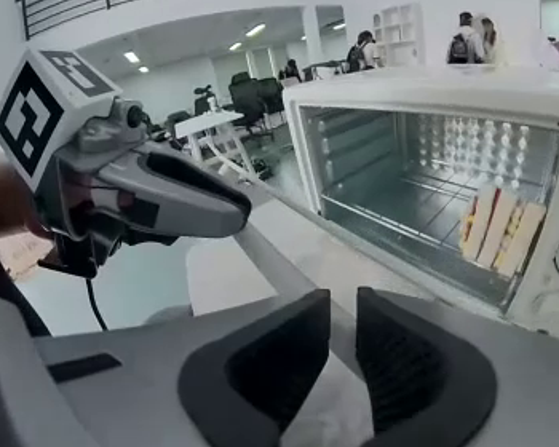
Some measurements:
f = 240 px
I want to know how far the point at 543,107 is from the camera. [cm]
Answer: 7.7 cm
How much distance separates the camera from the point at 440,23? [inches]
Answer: 84.3 in
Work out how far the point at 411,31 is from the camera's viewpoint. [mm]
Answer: 2547 mm
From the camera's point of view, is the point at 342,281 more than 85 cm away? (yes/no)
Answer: No
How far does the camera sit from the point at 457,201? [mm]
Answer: 366 mm
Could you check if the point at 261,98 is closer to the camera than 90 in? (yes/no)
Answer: No
